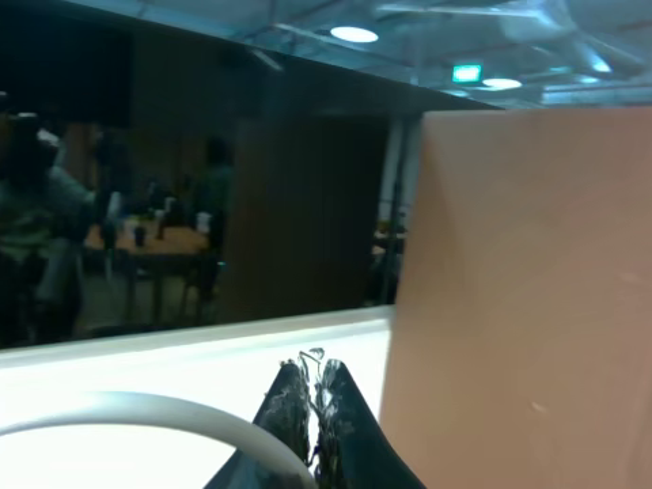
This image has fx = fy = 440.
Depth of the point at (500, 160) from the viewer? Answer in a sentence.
The distance from the camera to the point at (500, 160) is 65.3 centimeters.
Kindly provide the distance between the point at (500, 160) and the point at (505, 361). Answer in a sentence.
The segment joining the point at (500, 160) and the point at (505, 361) has a length of 29.6 centimeters.
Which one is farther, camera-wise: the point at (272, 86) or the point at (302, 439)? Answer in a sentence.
In this photo, of the point at (272, 86) and the point at (302, 439), the more distant one is the point at (272, 86).
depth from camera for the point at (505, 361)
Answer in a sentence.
The range from the camera to the point at (505, 361) is 66.2 centimeters.
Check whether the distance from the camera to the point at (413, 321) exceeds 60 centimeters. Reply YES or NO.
YES
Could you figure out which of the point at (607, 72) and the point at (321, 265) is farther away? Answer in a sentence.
When the point at (607, 72) and the point at (321, 265) are compared by camera distance, the farther is the point at (607, 72).
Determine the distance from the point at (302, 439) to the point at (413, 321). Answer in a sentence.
The straight-line distance between the point at (302, 439) and the point at (413, 321) is 77.0 centimeters.
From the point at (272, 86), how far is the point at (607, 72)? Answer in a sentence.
The point at (272, 86) and the point at (607, 72) sit about 227.5 centimeters from each other.
